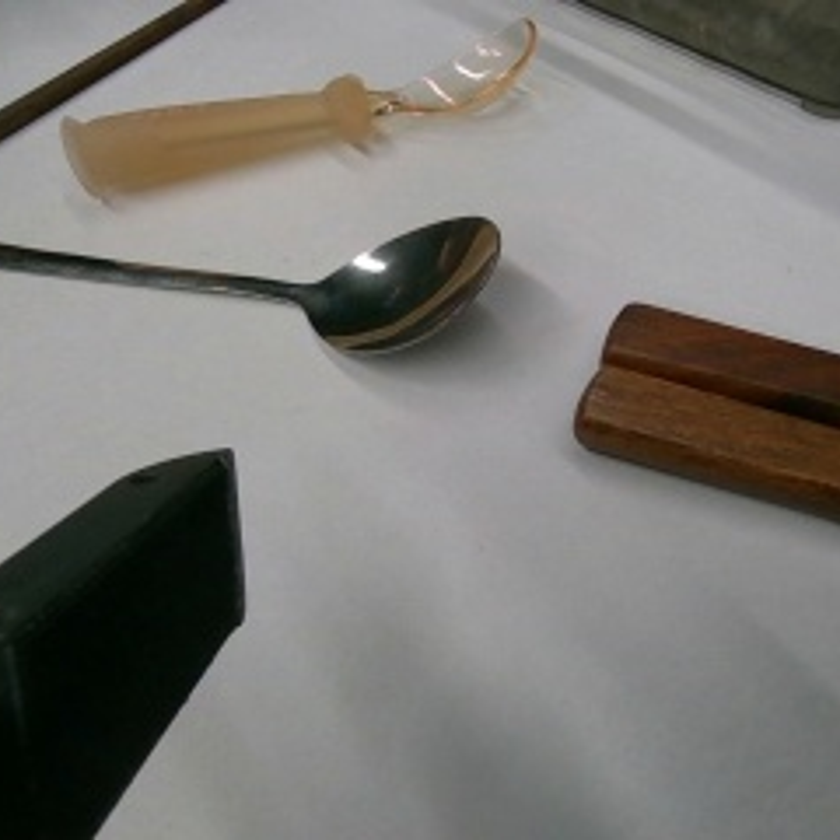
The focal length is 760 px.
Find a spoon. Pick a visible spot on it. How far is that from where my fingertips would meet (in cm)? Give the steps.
Where the fingertips would meet: at (580, 464), depth ≈ 11.2 cm
Spoon: at (138, 148), depth ≈ 19.7 cm
Ahead = object depth − fingertip depth = 19.7 − 11.2 = 8.5 cm
Right of the fingertips ≈ -10.8 cm
Down from the fingertips ≈ -7.7 cm
Straight-line distance = √(ahead² + right² + down²) = √(8.5² + (-10.8)² + (-7.7)²) = 15.8 cm
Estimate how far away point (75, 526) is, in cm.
6.8
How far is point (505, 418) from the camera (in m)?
0.150
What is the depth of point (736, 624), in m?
0.122
